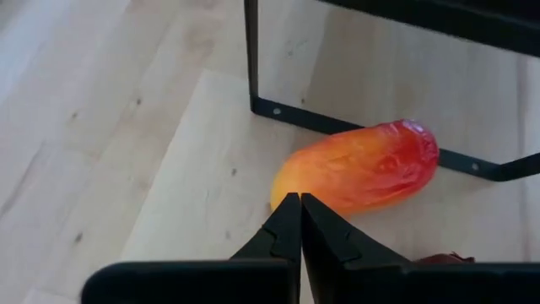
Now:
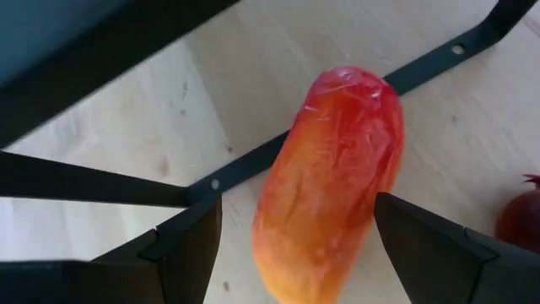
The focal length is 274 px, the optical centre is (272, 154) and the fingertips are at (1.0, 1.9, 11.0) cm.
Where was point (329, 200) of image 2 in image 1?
[360, 175]
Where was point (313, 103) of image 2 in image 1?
[397, 126]
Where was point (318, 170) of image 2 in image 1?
[369, 157]
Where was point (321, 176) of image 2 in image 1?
[367, 161]
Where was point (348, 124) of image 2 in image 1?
[404, 152]
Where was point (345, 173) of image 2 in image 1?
[379, 172]
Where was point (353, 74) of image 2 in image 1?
[427, 134]
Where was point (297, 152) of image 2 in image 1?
[365, 139]
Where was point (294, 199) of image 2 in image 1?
[342, 156]
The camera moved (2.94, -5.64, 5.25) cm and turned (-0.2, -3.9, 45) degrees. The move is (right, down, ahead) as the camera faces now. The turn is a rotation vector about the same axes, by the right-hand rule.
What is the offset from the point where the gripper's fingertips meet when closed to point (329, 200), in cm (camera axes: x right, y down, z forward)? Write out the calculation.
Same point in image 1: (360, 175)
Lens distortion: small
Without the rotation = (360, 175) rotated by (0.2, 3.9, -45) degrees = (368, 98)
Disparity in y = 98 - 200 = -102 px
Pixels from centre = 98 - 154 = -56 px
Depth = (focal length * move down - pixels from centre * move ahead) / disparity = (274 * (-5.64) - (-56) * 5.25) / (-102) = (-1545.36 - (-294)) / (-102) = -1251.36 / (-102) = 12.3 cm
Right of the camera = (x - centre x) * depth / focal length = (329 - 272) * 12.3 / 274 = 2.6 cm
Down from the camera = (y - centre y) * depth / focal length = (200 - 154) * 12.3 / 274 = 2.1 cm
From the fingertips = (right, down, depth) - fingertips = (2.6, 2.1, 12.3) - (1.0, 1.9, 11.0) = (1.6, 0.2, 1.3) cm
Would the fingertips close on that exact spot? maybe
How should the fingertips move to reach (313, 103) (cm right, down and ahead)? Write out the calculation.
Same point in image 1: (397, 126)
Lens distortion: small
Without the rotation = (397, 126) rotated by (0.2, 3.9, -45) degrees = (359, 35)
Disparity in y = 35 - 103 = -68 px
Pixels from centre = 35 - 154 = -119 px
Depth = (focal length * move down - pixels from centre * move ahead) / disparity = (274 * (-5.64) - (-119) * 5.25) / (-68) = (-1545.36 - (-624.75)) / (-68) = -920.61 / (-68) = 13.5 cm
Right of the camera = (x - centre x) * depth / focal length = (313 - 272) * 13.5 / 274 = 2.0 cm
Down from the camera = (y - centre y) * depth / focal length = (103 - 154) * 13.5 / 274 = -2.5 cm
From the fingertips = (right, down, depth) - fingertips = (2.0, -2.5, 13.5) - (1.0, 1.9, 11.0) = (1.0, -4.4, 2.5) cm
Would the fingertips close on that exact spot? no
